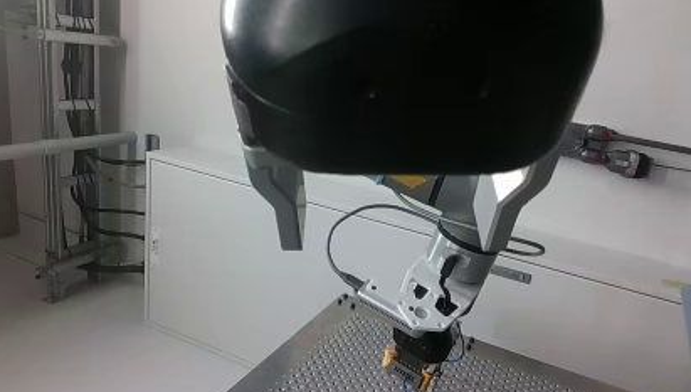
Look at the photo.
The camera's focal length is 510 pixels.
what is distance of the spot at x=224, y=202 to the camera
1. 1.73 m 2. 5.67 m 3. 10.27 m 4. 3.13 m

1. 1.73 m

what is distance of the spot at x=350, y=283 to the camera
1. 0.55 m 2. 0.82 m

1. 0.55 m

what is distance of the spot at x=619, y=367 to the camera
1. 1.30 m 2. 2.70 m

1. 1.30 m

